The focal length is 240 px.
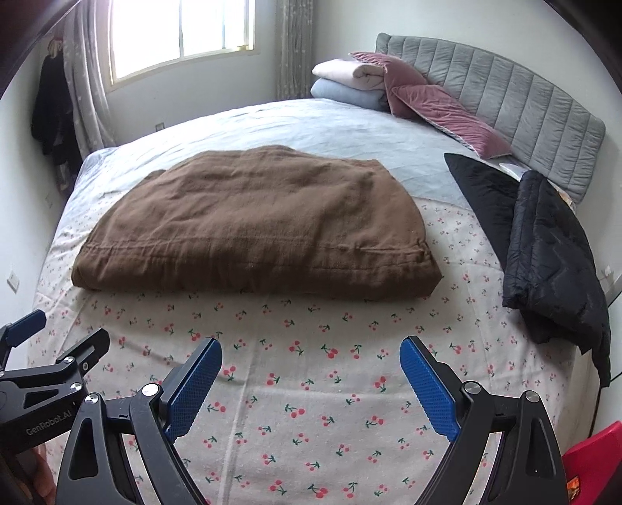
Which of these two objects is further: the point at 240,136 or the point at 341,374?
the point at 240,136

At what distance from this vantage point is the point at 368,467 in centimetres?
15.9

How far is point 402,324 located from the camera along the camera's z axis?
0.262m

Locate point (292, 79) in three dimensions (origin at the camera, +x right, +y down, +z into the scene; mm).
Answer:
(-178, -1963, 1898)

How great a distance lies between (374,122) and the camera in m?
0.918

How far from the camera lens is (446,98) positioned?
0.914 m

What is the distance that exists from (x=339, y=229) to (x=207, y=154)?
36.1 cm

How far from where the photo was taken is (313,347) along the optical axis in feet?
0.799

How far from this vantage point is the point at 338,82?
3.903ft

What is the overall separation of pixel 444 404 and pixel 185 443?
9.03 inches

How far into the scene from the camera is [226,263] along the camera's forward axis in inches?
10.46

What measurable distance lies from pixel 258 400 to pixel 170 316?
0.152 metres

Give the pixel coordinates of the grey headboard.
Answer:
(525, 101)

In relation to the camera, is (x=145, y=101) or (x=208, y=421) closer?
(x=208, y=421)

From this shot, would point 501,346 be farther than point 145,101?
No

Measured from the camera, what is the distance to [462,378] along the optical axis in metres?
0.211

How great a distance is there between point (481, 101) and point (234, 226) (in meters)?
1.554

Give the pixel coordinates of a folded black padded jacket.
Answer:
(552,256)

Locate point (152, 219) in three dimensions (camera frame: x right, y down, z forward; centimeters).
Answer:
(-25.4, -8.0, 32.2)
